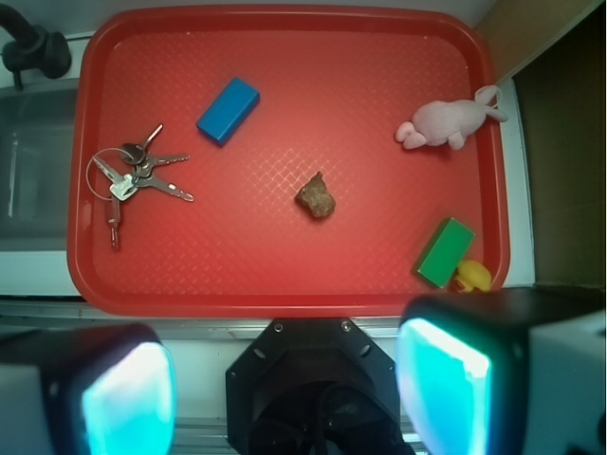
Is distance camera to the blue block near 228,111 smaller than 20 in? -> yes
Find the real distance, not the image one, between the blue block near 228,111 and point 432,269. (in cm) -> ~24.3 cm
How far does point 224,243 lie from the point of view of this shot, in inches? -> ~11.6 in
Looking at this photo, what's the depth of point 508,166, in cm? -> ~31.5 cm
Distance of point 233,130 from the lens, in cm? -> ~29.9 cm
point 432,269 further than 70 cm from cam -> no
